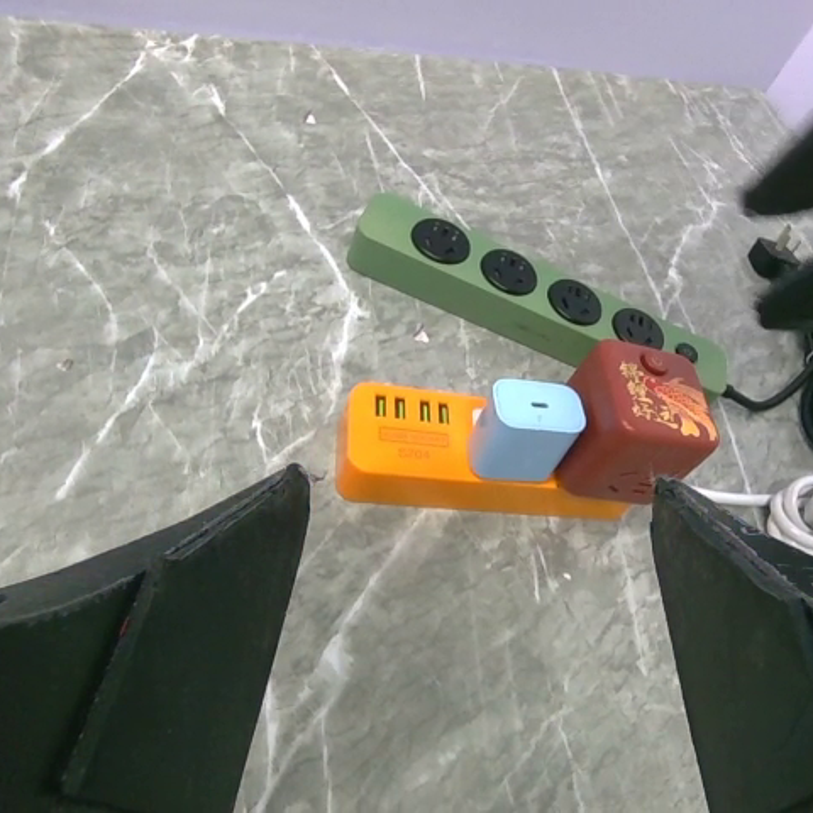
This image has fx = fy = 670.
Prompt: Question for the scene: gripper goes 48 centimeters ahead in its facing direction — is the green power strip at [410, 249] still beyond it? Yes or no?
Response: No.

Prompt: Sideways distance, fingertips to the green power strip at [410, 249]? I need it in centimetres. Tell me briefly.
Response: Should be 5.1 centimeters to the left.

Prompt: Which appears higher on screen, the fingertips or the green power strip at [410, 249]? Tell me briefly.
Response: The green power strip at [410, 249] is higher in the camera image.

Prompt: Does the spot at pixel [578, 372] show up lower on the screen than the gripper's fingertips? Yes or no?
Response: No.

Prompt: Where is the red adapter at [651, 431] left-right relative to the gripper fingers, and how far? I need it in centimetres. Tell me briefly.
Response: Something like 6.8 centimeters to the right.

